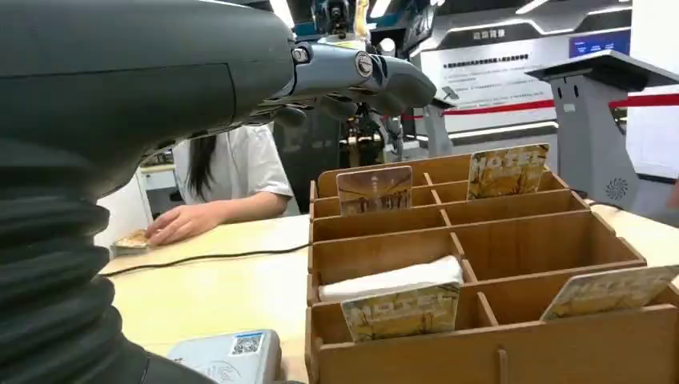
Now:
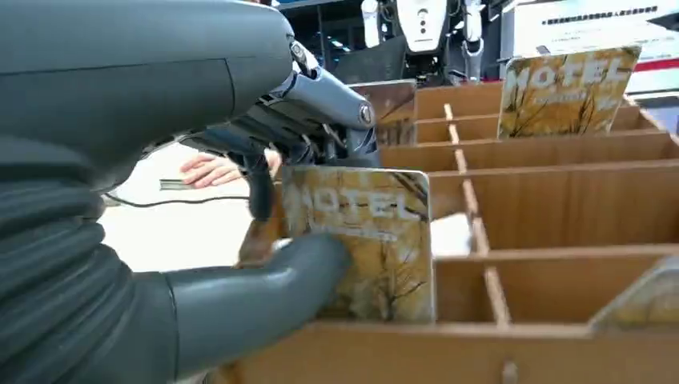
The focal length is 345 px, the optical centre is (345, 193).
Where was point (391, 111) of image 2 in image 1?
[394, 186]
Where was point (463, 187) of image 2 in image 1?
[451, 237]
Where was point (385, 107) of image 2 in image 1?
[390, 184]
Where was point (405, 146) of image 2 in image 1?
[404, 209]
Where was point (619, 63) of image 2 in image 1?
[538, 153]
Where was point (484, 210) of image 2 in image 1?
[466, 252]
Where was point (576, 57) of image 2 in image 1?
[513, 150]
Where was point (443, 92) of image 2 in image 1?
[419, 164]
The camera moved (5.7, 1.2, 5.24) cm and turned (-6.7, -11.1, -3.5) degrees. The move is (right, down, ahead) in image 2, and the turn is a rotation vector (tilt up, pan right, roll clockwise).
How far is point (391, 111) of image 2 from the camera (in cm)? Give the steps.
Same point in image 1: (394, 186)
Lens distortion: small
With the camera's turn undone = (394, 186) rotated by (6.7, 11.1, 3.5) degrees = (467, 149)
Shift in x = 467 - 391 = 76 px
Pixels from centre = 467 - 345 = 122 px
Depth = (focal length * move right - pixels from centre * move ahead) / shift = (345 * 5.7 - 122 * 5.24) / 76 = (1966.5 - 639.28) / 76 = 1327.22 / 76 = 17.5 cm
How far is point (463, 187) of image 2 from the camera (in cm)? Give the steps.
Same point in image 1: (451, 237)
Lens distortion: small
With the camera's turn undone = (451, 237) rotated by (6.7, 11.1, 3.5) degrees = (526, 207)
Shift in x = 526 - 463 = 63 px
Pixels from centre = 526 - 345 = 181 px
Depth = (focal length * move right - pixels from centre * move ahead) / shift = (345 * 5.7 - 181 * 5.24) / 63 = (1966.5 - 948.44) / 63 = 1018.06 / 63 = 16.2 cm
